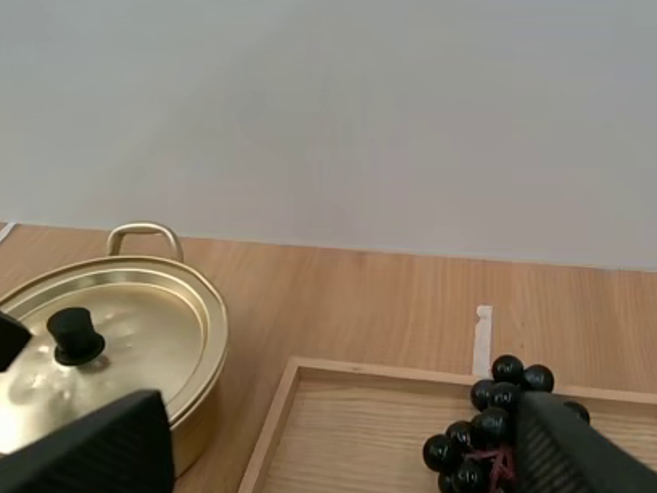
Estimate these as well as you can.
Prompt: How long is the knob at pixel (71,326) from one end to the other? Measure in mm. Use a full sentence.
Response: The object referred to as the knob at pixel (71,326) is roughly 33 mm long.

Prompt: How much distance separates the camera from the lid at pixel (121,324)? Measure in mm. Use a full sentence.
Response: From the lens, the lid at pixel (121,324) is about 379 mm away.

